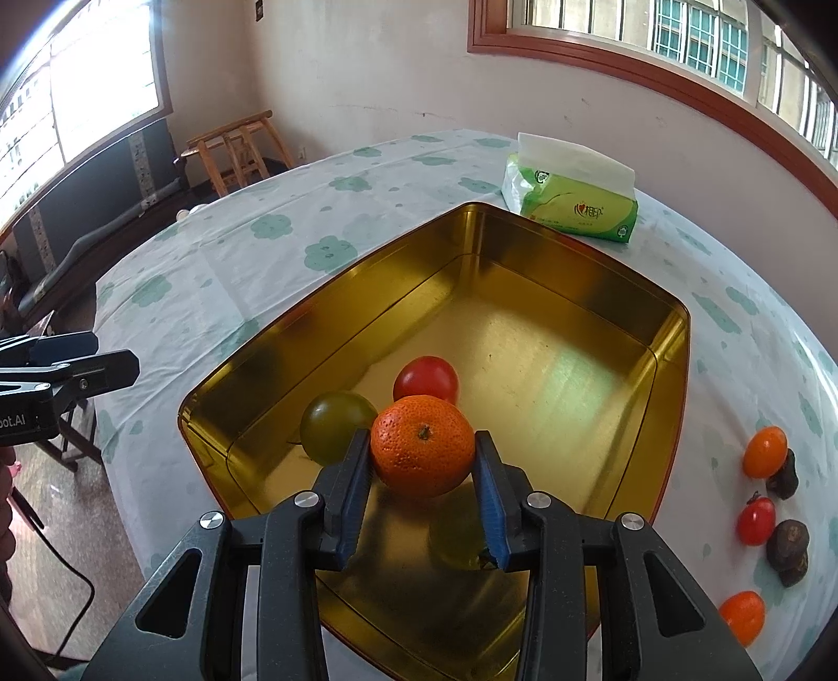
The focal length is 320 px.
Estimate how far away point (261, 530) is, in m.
0.068
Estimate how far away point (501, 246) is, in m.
0.227
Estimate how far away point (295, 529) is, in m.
0.064
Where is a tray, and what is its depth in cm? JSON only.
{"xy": [569, 353], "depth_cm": 19.1}
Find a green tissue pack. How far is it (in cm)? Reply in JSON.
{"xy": [569, 187], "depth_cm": 25.1}
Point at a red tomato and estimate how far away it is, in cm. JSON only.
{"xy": [429, 374], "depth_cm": 14.8}
